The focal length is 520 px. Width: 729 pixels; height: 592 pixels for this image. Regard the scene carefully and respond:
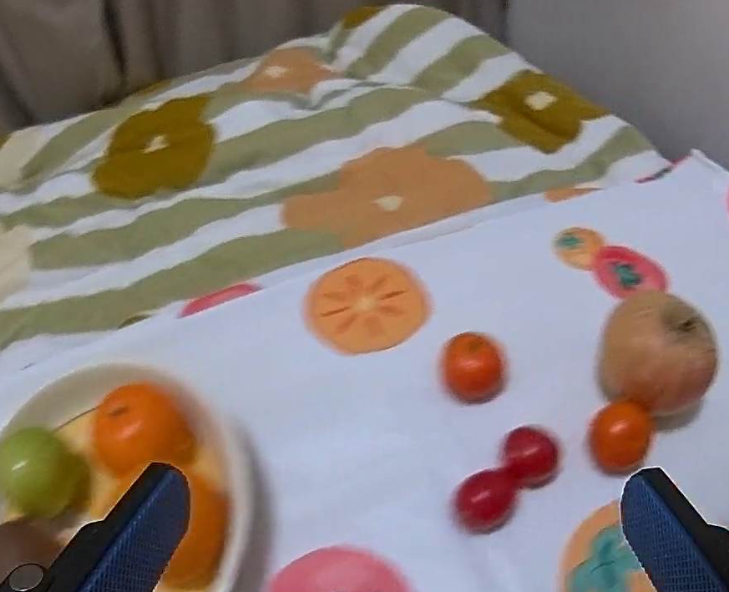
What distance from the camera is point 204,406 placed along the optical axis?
268 mm

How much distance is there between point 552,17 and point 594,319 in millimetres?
1104

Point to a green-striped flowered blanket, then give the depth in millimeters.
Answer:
(160, 179), 806 millimeters

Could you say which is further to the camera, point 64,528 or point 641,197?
point 641,197

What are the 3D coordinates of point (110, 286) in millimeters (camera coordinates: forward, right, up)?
(678, -366, 17)

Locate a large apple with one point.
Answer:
[657,351]

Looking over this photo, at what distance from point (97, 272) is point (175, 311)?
1.325 ft

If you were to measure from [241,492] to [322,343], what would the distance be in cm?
12.3

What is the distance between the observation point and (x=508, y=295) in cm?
34.2

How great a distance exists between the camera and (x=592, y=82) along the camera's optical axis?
106.5 cm

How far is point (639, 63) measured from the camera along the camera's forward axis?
35.31 inches

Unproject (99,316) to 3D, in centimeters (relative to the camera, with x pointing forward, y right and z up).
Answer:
(64.7, -36.8, -2.5)

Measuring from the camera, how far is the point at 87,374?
0.294m

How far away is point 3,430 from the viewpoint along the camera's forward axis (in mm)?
266

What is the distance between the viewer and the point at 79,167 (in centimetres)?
87.1

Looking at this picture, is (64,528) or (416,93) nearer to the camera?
(64,528)

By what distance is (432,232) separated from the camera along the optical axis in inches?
16.27

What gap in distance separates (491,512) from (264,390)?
0.156 m

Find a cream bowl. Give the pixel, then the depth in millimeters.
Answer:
(235, 473), 238 millimeters

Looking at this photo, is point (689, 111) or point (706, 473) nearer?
point (706, 473)
